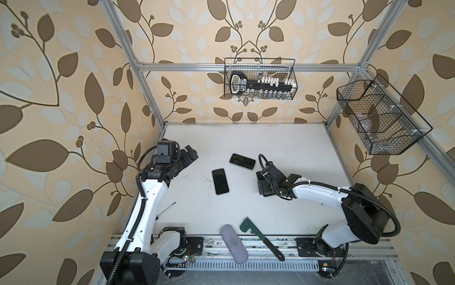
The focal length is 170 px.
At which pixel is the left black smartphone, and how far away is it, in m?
(221, 186), 0.925 m
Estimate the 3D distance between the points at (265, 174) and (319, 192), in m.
0.21
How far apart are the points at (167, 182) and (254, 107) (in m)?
0.79
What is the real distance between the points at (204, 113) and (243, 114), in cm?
27.4
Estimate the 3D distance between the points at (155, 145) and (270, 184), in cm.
83.7
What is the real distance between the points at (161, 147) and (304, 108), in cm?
94.4
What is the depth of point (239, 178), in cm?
94.4
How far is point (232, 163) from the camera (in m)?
1.01
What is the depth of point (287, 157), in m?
1.06
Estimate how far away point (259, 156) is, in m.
0.73
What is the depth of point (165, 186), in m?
0.51
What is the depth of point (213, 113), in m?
1.20
